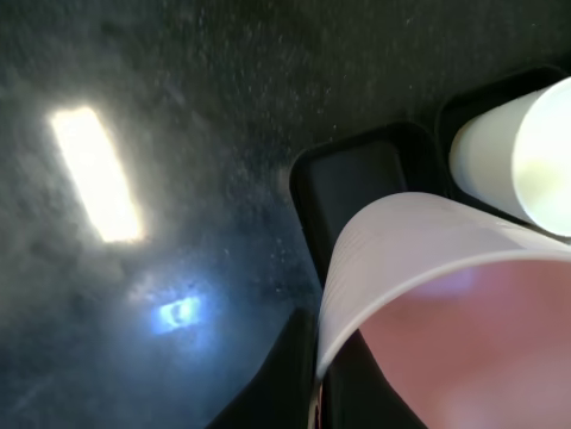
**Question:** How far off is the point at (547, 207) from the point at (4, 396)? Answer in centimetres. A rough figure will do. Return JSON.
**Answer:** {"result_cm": 34}

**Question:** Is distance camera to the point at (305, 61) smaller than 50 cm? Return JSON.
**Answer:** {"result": true}

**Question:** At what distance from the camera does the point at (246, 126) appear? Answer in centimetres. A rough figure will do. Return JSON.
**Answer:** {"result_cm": 25}

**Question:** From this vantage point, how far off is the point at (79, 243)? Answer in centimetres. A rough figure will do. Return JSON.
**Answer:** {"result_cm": 25}

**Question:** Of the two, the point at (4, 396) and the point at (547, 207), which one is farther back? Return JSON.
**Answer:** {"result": "point at (4, 396)"}

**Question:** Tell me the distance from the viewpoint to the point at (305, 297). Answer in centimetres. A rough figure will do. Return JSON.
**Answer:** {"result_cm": 27}

